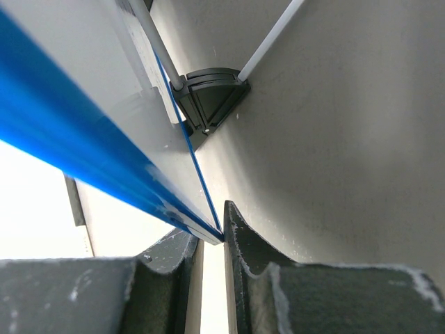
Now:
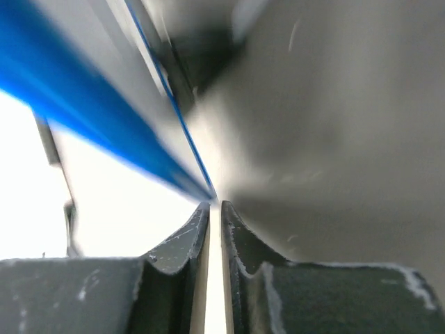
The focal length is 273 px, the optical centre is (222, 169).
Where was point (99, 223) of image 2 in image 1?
hidden
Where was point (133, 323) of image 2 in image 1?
on the gripper
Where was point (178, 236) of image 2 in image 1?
on the gripper
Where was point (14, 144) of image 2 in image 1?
[43, 202]
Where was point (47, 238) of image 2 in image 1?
hidden
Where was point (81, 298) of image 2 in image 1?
on the gripper
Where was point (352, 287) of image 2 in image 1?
on the gripper
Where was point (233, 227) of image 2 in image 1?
on the gripper
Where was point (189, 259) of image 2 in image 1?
on the gripper
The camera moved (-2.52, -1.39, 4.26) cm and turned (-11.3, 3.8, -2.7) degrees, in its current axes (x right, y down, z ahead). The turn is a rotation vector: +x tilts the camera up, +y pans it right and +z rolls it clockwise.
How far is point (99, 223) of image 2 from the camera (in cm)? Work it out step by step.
Match in image 1: hidden, so can't triangulate
Depth by eye ≈ 39.2 cm
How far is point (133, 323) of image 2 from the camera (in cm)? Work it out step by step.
Match in image 1: it moves with the camera, so can't triangulate
Depth by eye ≈ 3.0 cm
